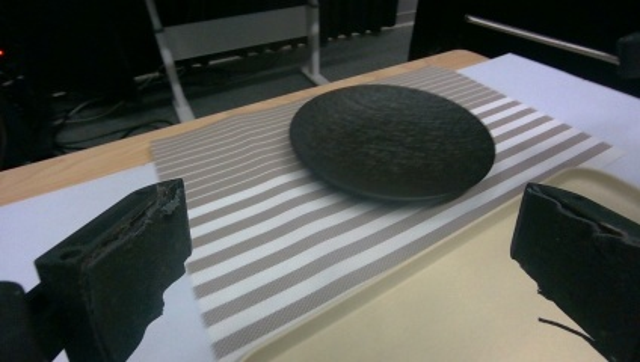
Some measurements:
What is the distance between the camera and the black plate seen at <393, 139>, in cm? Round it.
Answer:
36 cm.
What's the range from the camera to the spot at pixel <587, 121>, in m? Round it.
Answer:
0.40 m.
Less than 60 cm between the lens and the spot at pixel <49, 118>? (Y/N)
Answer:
N.
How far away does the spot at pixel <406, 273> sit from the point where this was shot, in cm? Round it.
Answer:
23 cm.
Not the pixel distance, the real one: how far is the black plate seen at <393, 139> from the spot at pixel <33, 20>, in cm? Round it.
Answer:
168 cm.
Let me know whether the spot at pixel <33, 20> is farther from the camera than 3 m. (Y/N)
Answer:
N.
